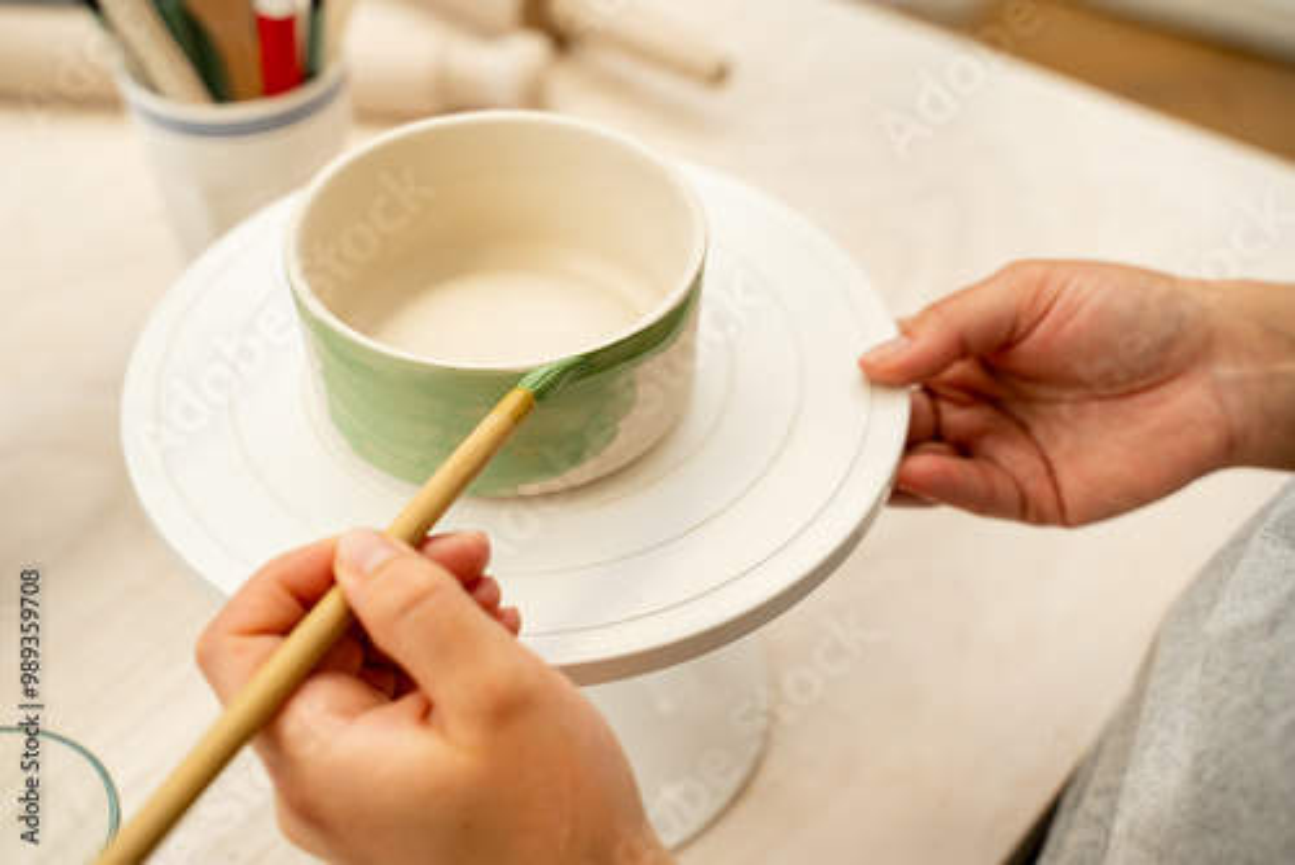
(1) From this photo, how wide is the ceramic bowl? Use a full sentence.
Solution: The physical width of the ceramic bowl comes out to 5.5 inches.
